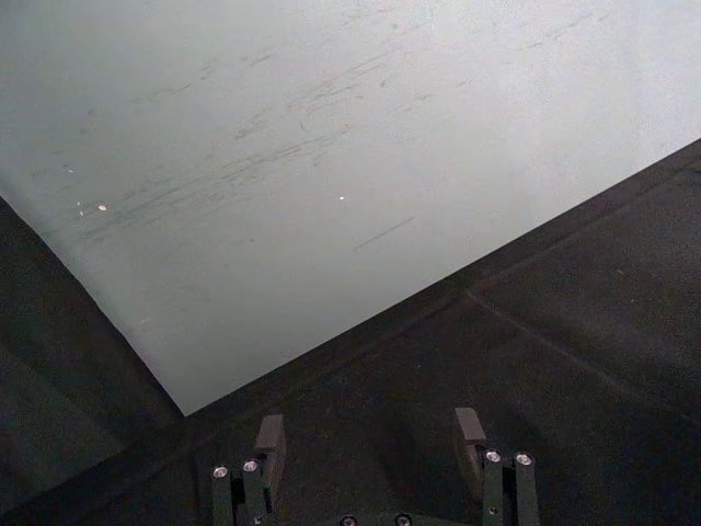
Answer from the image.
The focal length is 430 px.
Input: Give me the depth of the point at [310, 146]. [cm]
Output: 67.2
Input: The point at [240, 431] from the point at [111, 300], distance? [cm]
Output: 39.3
Input: The point at [647, 447] and the point at [485, 114]: distance? [cm]
Output: 62.4
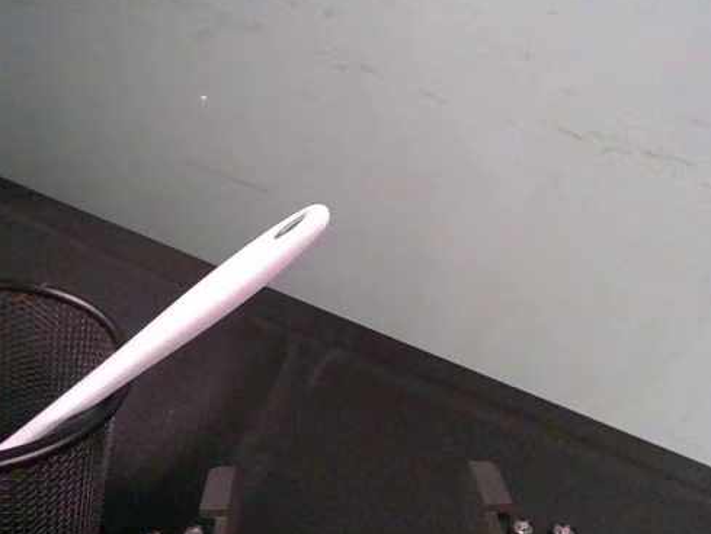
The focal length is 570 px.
Input: Give me the depth of the point at [656, 525]. [cm]
Output: 34.2
Input: The point at [531, 137] from the point at [2, 348], distance? [cm]
Output: 57.5
Input: The point at [83, 400] and the point at [665, 134]: distance? [cm]
Output: 63.3
